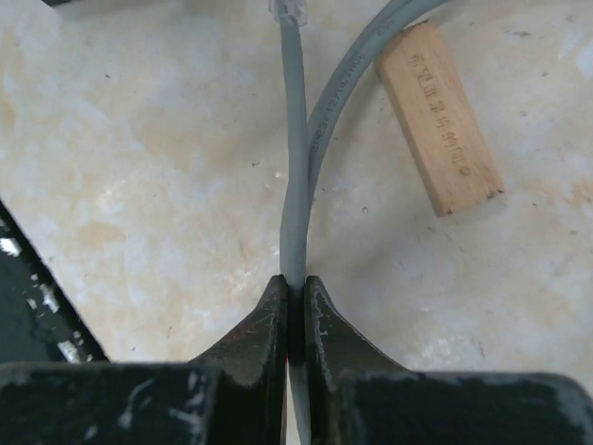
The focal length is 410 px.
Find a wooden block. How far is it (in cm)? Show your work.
Pixel: (461, 178)
Opposite edges: (402, 32), (472, 205)
Apparent size = √((472 − 402)² + (205 − 32)²) = 187 px
Physical size ≈ 7.3 cm
Distance = focal length × physical size ÷ apparent size = 410 × 7.3 ÷ 187 = 16.0 cm
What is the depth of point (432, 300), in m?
0.170
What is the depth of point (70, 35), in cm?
19.2
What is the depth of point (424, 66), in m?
0.159
